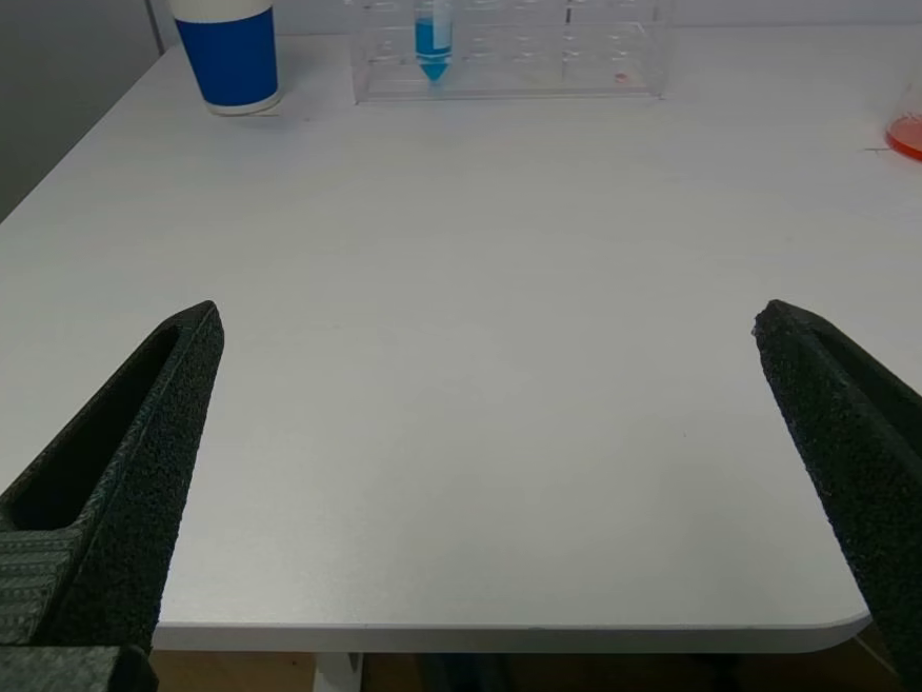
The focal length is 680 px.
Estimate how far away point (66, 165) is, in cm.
47.3
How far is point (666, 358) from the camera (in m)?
0.300
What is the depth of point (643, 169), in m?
0.431
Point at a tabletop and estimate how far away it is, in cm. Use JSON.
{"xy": [454, 387], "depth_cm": 29.1}
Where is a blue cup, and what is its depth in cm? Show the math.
Location: (224, 41)
Endpoints: (181, 42), (275, 36)
Size in the image = √((275 - 181)² + (42 - 36)²) = 94 px
Real size ≈ 6.7 cm
Distance from the camera = focal length × real size / size in the image = 680 × 6.7 / 94 = 48.5 cm
